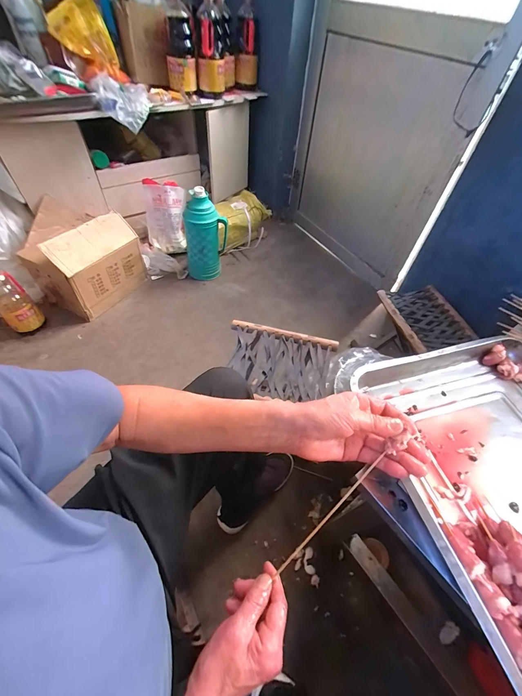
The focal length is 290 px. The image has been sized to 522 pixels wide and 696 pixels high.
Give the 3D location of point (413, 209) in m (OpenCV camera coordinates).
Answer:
(0.572, -0.520, 1.090)

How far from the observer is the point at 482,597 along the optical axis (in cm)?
27.7

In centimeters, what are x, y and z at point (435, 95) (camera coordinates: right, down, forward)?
(53.9, -78.2, 89.9)

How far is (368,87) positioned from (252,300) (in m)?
0.855

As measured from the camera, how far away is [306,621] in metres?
0.654

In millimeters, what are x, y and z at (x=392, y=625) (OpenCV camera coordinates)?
(299, 632, 662)

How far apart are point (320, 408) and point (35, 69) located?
1262 millimetres

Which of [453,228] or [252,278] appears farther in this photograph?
[252,278]

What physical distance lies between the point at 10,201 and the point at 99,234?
1.095ft

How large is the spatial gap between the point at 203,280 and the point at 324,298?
563 mm

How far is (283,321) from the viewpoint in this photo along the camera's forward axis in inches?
49.14

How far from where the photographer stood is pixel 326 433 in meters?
0.311

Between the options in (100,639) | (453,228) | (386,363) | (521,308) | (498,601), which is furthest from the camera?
(453,228)

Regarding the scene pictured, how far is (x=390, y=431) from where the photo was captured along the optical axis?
31.5 cm

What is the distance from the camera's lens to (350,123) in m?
1.135

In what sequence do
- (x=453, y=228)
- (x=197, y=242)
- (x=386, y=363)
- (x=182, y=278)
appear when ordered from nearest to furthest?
(x=386, y=363) → (x=453, y=228) → (x=197, y=242) → (x=182, y=278)

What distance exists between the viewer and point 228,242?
1429 mm

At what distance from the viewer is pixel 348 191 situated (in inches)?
51.18

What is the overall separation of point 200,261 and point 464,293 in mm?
1009

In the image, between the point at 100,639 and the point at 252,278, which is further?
the point at 252,278

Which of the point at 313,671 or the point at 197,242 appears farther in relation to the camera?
the point at 197,242

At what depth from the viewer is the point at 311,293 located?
4.356 feet

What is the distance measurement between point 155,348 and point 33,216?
70.3 cm
